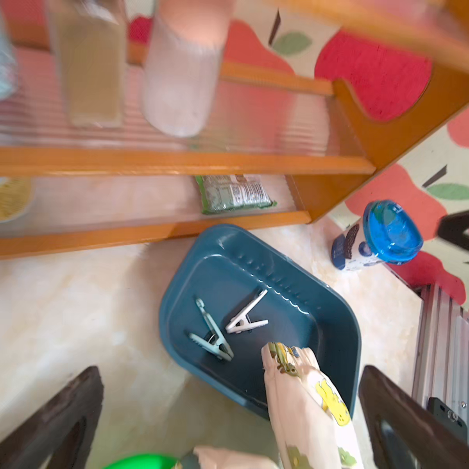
Q: find the forward offset of the blue tray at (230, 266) from the fingertips along the gripper's axis
Report lengths in centimetres. Roughly is fine.
A: 25 centimeters
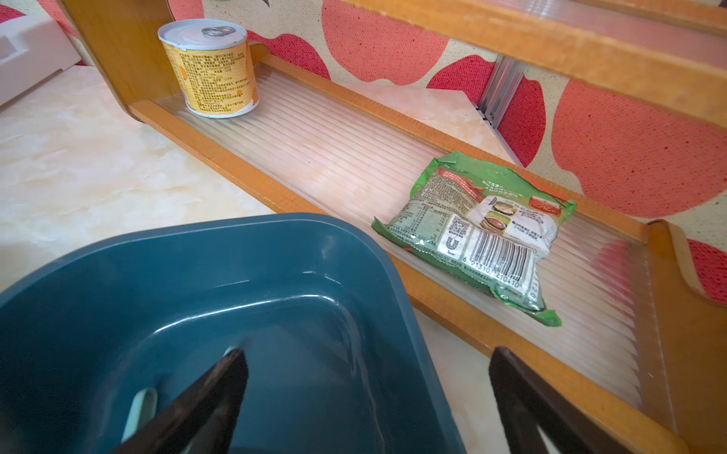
Q: find the forward offset of the blue tray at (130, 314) from the fingertips along the gripper's axis
Report lengths in centimetres. Roughly is fine.
A: 4 centimeters
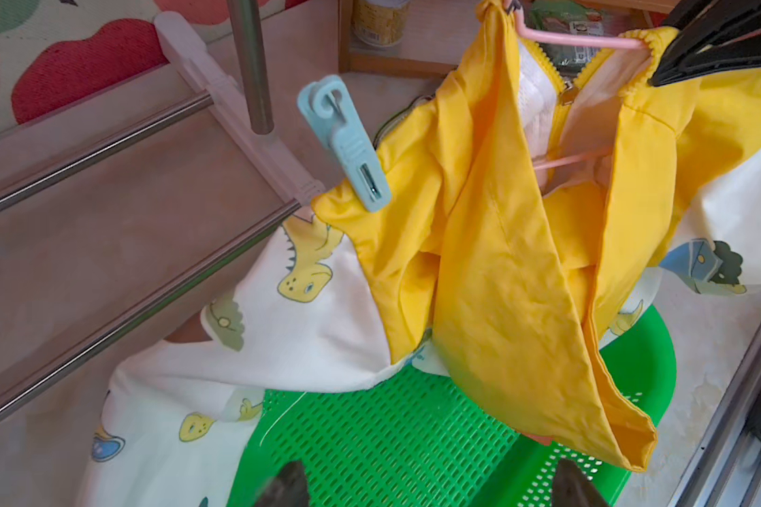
Q: find the forward offset of the teal clothespin from the fingertips along the gripper's axis
Report lengths in centimetres. Roughly is fine.
A: 11 centimeters
